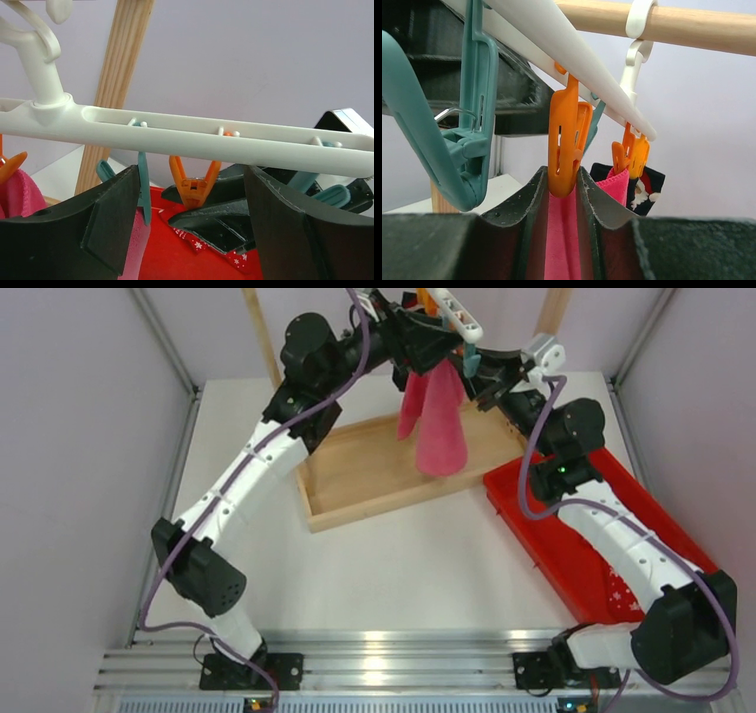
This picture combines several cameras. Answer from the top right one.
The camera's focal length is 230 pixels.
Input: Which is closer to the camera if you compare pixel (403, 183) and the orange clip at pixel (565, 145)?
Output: orange clip at pixel (565, 145)
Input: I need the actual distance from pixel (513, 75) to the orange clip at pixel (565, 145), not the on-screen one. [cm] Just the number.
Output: 4.3
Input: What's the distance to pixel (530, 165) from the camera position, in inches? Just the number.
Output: 33.5
